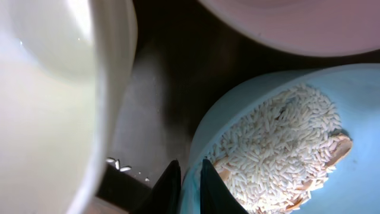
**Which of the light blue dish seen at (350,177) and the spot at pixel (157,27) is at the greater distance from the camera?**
light blue dish seen at (350,177)

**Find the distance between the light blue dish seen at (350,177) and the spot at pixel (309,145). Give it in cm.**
3.6

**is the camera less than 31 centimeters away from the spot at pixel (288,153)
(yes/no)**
Yes.

